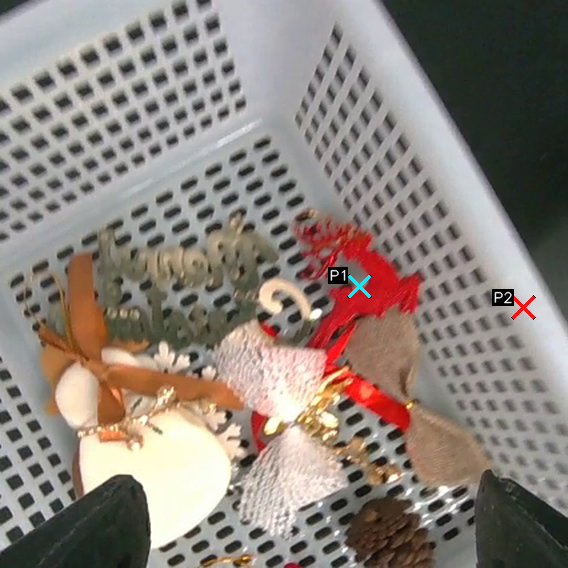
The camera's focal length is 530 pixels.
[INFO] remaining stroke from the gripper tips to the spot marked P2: 113 mm
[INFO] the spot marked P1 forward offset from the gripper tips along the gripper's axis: 202 mm
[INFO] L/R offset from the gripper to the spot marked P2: Right: 79 mm
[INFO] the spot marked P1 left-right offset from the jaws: Right: 22 mm
